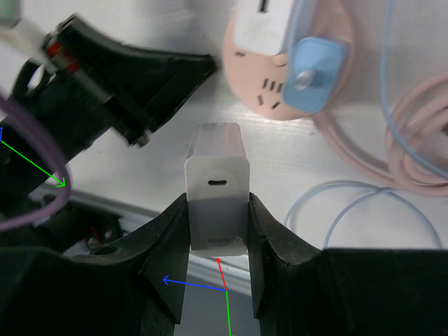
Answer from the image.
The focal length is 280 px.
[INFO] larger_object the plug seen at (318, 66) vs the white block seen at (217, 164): white block
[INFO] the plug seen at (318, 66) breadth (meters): 0.030
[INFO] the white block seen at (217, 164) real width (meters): 0.028
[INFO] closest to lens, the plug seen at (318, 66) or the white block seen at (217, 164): white block
